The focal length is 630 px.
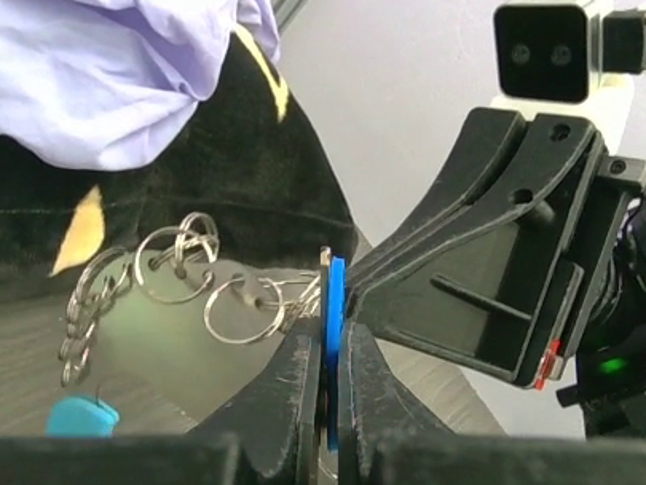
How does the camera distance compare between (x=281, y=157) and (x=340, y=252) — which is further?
(x=340, y=252)

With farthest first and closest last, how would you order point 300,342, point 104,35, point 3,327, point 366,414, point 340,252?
1. point 340,252
2. point 3,327
3. point 104,35
4. point 300,342
5. point 366,414

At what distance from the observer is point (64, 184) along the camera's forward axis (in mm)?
336

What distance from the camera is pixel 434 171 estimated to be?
2.625 feet

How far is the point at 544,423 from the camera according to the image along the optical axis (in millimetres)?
763

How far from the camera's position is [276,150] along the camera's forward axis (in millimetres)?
433

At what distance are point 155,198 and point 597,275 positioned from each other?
0.272 metres

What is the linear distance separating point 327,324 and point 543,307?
0.125 m

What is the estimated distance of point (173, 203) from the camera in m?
0.409

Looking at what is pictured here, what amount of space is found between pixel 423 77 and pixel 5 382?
0.595 m

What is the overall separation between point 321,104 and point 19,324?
0.557 metres

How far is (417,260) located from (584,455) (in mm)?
161

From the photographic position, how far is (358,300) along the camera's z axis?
7.14 inches

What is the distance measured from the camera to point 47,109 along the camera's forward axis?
0.268 m

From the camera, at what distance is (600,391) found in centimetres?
30.7

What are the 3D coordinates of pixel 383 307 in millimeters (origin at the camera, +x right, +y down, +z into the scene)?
(18, 19, 186)

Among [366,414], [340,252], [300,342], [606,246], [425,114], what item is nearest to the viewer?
[366,414]

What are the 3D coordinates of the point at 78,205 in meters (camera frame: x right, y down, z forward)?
(-0.135, -0.021, 0.348)

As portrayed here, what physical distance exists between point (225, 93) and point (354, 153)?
1.550ft

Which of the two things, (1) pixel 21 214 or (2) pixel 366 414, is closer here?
(2) pixel 366 414

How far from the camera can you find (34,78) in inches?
10.43

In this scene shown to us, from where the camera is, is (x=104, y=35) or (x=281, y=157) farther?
(x=281, y=157)

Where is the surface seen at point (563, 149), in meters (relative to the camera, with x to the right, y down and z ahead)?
(0.086, -0.033, 0.223)
